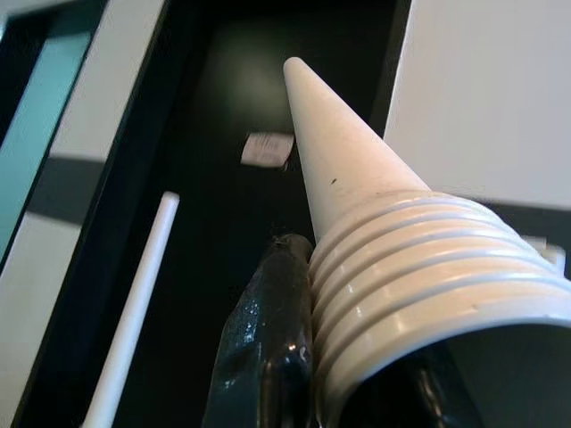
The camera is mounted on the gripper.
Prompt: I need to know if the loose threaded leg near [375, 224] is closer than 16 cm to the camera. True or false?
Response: true

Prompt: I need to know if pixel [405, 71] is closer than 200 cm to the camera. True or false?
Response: true

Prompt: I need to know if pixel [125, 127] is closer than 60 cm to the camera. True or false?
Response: false

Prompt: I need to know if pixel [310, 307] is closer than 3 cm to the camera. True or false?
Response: false

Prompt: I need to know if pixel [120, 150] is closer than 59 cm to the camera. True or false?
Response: false

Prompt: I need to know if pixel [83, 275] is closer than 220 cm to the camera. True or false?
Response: true

